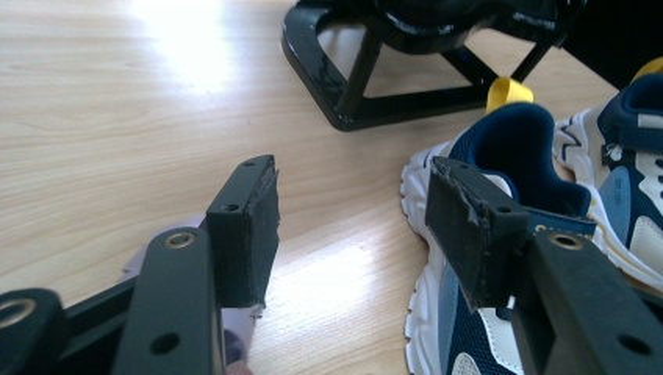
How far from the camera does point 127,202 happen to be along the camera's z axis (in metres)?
0.212

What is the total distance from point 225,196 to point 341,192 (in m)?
0.184

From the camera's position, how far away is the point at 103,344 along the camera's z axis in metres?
0.059

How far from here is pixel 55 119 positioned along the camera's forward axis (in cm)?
23.4

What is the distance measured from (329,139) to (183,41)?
0.575 ft

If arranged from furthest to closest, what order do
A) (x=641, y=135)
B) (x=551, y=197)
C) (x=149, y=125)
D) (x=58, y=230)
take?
(x=641, y=135), (x=149, y=125), (x=551, y=197), (x=58, y=230)

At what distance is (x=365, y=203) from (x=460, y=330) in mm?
116

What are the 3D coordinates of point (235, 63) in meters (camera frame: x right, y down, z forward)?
(-0.093, -0.120, 0.327)

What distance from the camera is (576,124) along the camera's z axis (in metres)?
0.370

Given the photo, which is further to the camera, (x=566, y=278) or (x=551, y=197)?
(x=551, y=197)

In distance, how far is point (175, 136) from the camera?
0.253m

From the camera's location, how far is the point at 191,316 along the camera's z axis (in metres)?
0.053

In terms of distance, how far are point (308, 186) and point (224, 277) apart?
0.181 meters

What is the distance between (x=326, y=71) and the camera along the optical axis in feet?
1.114

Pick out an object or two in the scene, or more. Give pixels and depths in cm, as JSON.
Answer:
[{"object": "navy sneaker", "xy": [532, 157], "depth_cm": 22.6}]

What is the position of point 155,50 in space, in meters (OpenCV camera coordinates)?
(-0.160, -0.125, 0.307)

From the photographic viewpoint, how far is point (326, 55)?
357mm

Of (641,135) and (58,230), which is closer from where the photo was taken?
(58,230)
